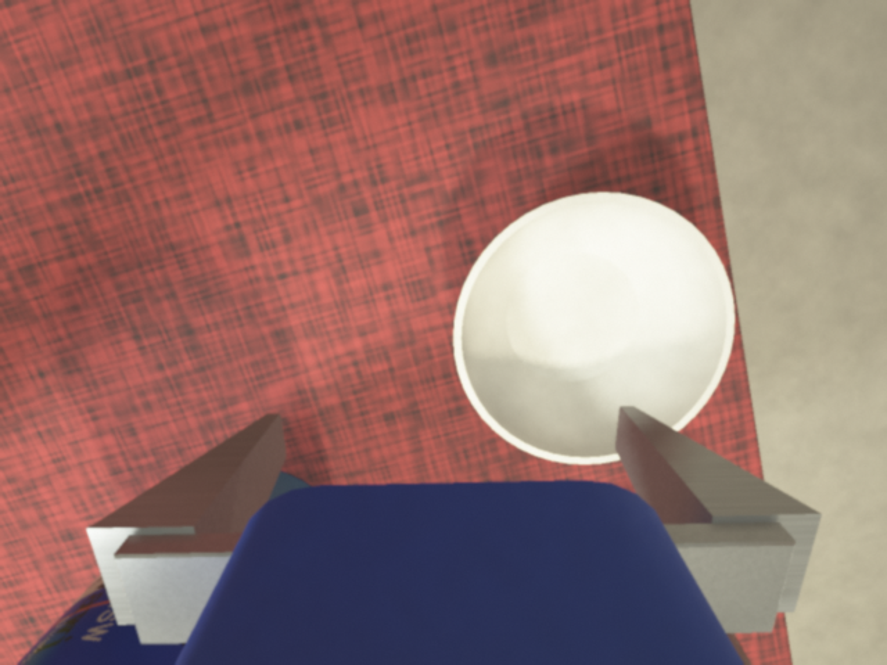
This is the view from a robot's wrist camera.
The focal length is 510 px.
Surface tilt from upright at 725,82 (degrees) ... 90
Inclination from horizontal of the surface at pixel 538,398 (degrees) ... 42
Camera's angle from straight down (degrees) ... 14
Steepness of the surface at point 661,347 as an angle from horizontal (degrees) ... 43
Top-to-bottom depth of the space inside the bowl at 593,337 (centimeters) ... 4.3
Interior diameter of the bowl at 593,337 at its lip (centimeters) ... 13.3
